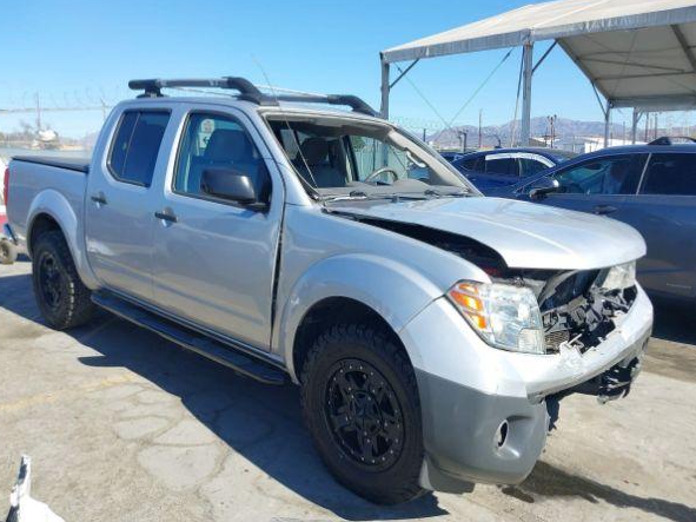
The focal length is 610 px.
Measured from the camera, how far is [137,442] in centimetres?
342

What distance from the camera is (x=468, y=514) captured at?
2.86 meters

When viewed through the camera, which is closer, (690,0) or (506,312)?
(506,312)

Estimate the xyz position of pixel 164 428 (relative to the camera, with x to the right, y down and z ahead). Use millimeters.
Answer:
(-1071, 974, 3586)

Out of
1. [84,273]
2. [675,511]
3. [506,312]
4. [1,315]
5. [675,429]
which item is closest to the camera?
[506,312]

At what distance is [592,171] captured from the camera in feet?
20.8

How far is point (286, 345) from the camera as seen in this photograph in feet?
10.3

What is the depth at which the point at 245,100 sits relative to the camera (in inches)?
147

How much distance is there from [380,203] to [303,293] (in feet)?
2.35

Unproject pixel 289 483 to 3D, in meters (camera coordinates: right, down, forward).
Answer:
(-0.29, 1.11, 3.06)

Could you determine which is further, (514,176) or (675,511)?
(514,176)

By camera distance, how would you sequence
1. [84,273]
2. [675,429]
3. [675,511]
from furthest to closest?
1. [84,273]
2. [675,429]
3. [675,511]

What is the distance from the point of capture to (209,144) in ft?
12.8

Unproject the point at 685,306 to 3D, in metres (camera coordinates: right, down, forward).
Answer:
(3.03, 0.41, 5.51)

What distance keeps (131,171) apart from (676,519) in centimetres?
390

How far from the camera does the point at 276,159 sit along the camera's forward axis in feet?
11.0

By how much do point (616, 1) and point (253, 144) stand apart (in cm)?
1220

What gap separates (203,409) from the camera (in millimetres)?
3871

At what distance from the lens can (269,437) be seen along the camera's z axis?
3.54 metres

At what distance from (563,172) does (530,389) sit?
4.62m

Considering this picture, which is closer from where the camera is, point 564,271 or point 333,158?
point 564,271

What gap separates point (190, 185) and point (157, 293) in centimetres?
78

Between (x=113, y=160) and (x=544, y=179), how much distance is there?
435 cm
